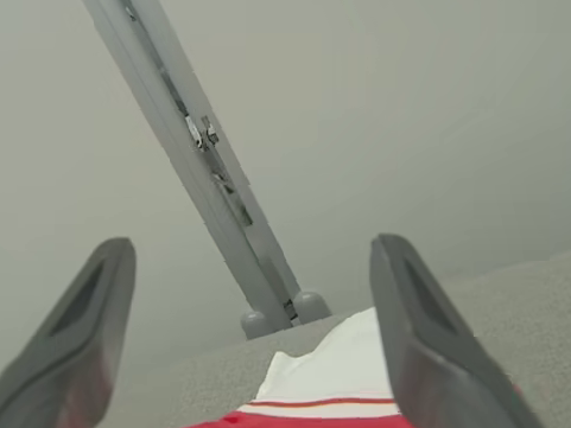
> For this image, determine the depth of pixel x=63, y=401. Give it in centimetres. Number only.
7.3
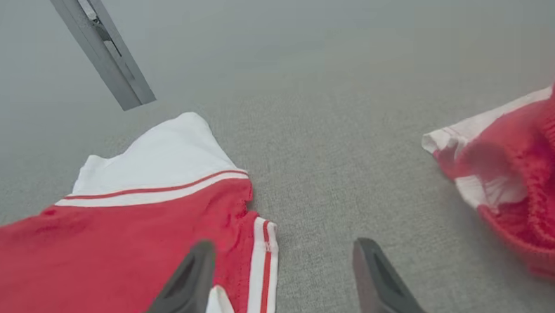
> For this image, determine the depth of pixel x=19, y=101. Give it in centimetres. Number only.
71.0
